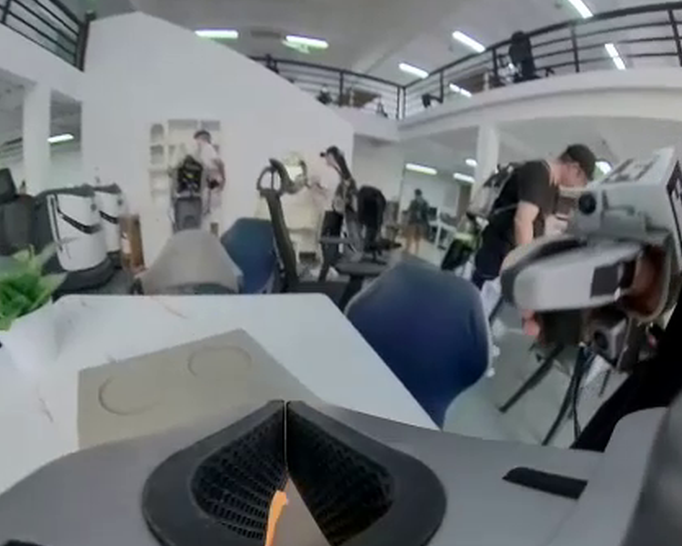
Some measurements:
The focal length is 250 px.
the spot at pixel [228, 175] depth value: 9.5 feet
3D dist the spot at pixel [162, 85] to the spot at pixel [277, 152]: 5.9 feet
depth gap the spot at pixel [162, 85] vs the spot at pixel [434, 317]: 4.8 feet
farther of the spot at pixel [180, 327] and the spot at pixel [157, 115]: The spot at pixel [157, 115]
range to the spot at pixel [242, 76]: 8.6 feet
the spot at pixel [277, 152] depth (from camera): 10.3 feet
